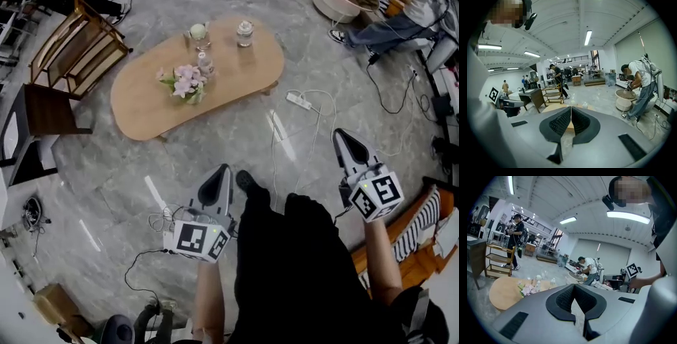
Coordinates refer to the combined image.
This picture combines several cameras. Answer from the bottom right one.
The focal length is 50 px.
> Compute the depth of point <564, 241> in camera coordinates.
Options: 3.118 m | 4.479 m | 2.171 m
4.479 m
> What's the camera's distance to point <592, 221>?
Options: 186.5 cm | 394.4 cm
186.5 cm
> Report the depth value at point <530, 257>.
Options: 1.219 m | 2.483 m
2.483 m
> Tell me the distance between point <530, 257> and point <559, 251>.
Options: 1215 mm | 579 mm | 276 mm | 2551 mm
2551 mm
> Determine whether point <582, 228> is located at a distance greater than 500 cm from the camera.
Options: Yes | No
No
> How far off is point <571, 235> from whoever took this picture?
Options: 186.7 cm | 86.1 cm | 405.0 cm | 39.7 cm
405.0 cm
